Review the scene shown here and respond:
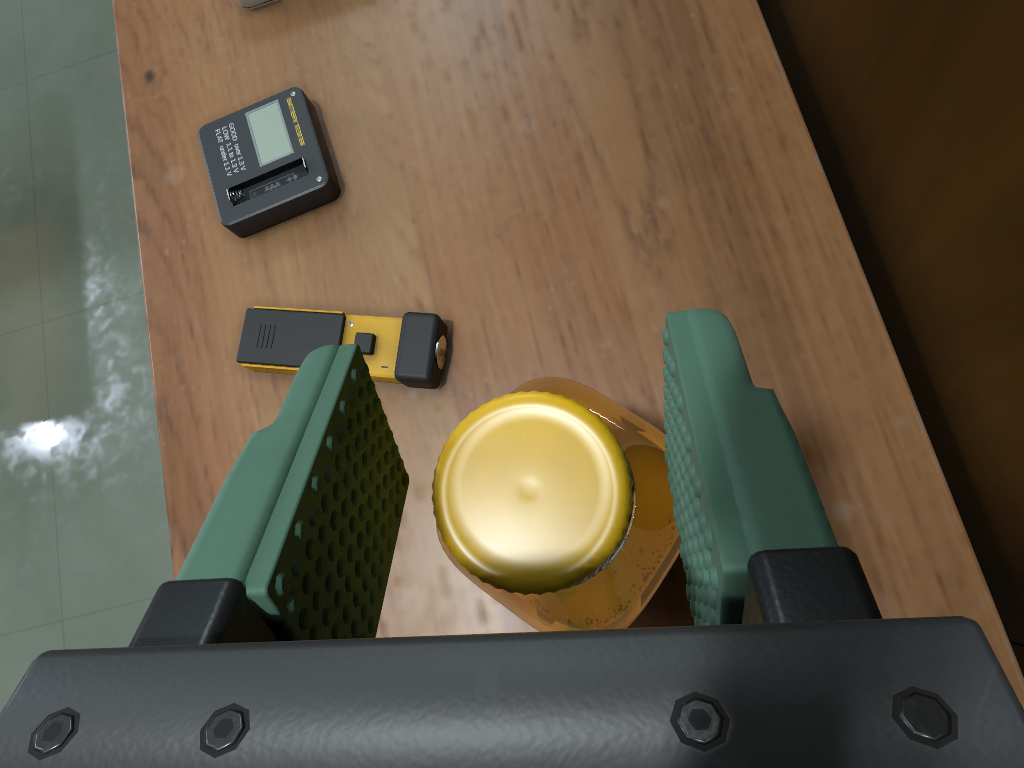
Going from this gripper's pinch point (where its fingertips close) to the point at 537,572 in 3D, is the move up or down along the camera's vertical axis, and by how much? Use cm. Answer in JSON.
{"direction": "down", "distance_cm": 3.1}

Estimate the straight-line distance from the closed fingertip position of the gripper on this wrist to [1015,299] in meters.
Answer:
0.25

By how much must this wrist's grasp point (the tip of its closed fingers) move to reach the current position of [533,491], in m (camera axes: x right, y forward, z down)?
(0.002, 0.000, 0.017)

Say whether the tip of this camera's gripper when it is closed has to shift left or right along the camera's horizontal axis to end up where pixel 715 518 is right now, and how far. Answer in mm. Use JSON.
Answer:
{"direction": "right", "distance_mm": 22}

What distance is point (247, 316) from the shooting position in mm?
396

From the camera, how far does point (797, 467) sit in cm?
8.5

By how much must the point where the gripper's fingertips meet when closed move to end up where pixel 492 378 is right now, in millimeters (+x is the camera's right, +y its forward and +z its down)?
(-13, 255, -7)

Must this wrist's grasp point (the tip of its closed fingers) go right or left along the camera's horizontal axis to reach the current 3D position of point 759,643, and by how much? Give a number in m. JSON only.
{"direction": "right", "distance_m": 0.020}

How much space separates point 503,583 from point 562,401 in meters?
0.04

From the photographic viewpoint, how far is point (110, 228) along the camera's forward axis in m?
1.42

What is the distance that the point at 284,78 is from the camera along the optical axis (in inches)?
17.83

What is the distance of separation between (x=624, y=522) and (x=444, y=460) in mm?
37

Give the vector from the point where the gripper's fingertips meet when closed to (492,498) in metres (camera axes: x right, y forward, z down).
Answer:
(-0.006, 0.001, 0.018)

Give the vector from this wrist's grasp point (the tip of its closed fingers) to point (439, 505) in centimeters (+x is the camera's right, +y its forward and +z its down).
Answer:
(-1.6, 0.2, 2.0)

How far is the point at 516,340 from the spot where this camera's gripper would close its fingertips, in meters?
0.26

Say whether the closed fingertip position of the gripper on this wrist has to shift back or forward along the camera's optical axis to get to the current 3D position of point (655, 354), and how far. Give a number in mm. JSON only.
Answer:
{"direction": "forward", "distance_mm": 243}

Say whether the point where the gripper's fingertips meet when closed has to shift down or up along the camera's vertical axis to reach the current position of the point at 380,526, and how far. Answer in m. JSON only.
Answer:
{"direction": "down", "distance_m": 0.022}

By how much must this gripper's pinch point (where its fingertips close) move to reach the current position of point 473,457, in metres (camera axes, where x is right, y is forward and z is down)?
(-0.010, 0.003, 0.010)

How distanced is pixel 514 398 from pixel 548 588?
0.04 meters

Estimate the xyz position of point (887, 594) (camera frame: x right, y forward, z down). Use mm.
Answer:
(184, 331, 103)
